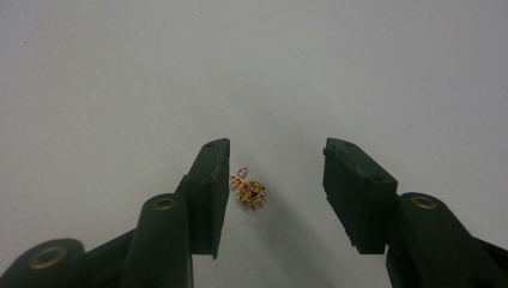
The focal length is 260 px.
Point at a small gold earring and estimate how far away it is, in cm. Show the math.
Location: (251, 193)
Edge pixels: (233, 175), (260, 202)
Apparent span = sqrt((260 - 233)^2 + (202 - 175)^2) = 38 px
Actual span ≈ 2.0 cm
Depth = focal length * actual span / apparent span = 260 * 2.0 / 38 = 13.7 cm
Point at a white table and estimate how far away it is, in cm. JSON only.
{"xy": [361, 72], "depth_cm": 17.7}
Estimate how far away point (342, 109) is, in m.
0.163
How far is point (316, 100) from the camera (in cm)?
16.6
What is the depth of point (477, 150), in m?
0.154
